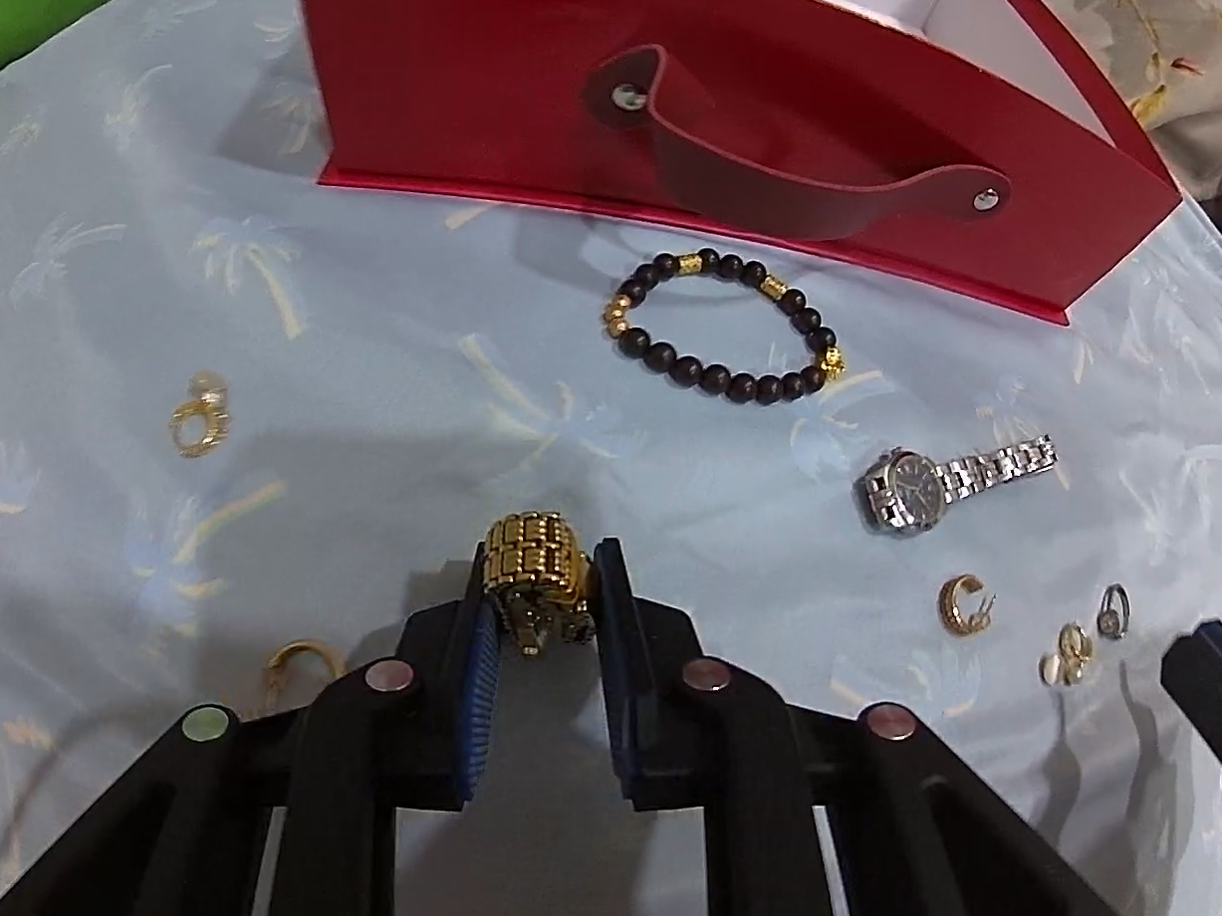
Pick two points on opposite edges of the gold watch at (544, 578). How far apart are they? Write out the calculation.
True span: about 1.8 cm
Endpoints: (494, 594), (588, 565)
Span in pixels = sqrt((588 - 494)^2 + (594 - 565)^2) = 98 px
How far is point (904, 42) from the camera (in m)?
0.124
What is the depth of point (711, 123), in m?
0.161
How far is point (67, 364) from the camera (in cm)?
14.3
